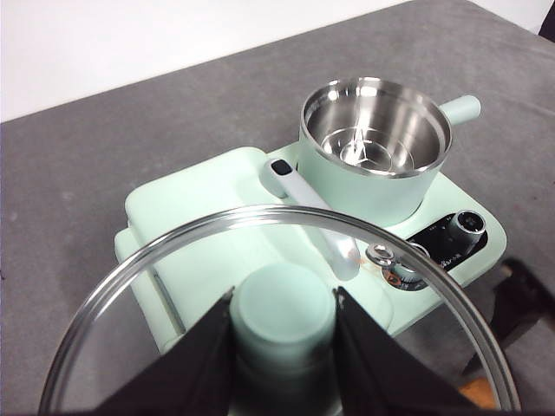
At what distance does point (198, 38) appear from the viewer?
0.69 metres

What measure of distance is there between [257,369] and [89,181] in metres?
0.49

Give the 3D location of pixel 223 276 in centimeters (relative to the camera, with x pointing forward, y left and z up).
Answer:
(35.0, 5.4, -6.0)

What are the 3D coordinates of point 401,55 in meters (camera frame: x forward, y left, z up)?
(0.771, -0.228, 0.298)

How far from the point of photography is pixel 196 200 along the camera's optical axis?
403 millimetres

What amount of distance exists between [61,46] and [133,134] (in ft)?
0.53

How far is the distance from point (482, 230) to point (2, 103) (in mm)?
666

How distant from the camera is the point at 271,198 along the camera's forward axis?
41.1 centimetres

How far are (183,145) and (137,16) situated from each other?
0.712ft

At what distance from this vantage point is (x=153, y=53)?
0.66 meters

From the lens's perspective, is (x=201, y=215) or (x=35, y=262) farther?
(x=35, y=262)

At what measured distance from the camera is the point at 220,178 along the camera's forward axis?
1.398ft

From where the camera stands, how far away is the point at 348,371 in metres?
0.10

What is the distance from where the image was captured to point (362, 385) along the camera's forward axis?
8.6 cm

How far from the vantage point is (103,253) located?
458 mm

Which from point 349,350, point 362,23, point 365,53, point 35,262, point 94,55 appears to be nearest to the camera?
point 349,350

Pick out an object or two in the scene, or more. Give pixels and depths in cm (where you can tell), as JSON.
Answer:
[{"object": "steamer", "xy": [375, 147], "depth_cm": 46.6}, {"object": "glass lid", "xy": [139, 295]}]

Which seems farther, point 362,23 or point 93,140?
point 362,23
